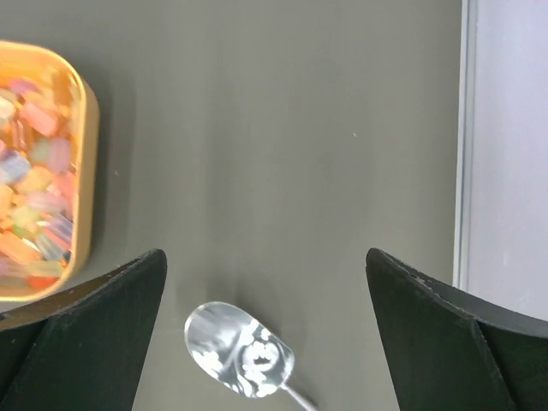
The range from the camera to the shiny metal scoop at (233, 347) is 27cm.
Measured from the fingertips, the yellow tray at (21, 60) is 26cm away.
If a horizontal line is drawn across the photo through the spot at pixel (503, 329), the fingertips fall above it.
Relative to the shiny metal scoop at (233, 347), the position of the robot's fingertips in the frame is higher.
